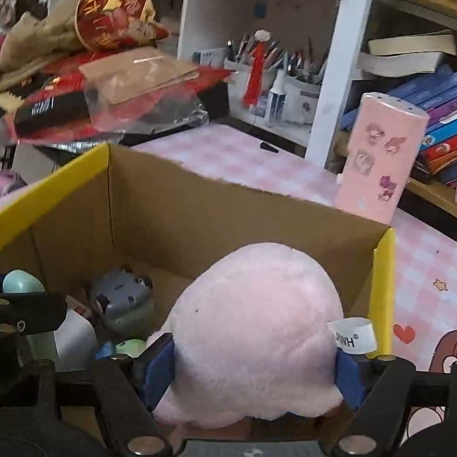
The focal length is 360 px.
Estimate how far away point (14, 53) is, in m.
0.708
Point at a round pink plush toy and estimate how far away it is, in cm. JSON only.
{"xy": [258, 335], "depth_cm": 12.1}
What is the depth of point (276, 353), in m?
0.119
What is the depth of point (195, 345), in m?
0.127
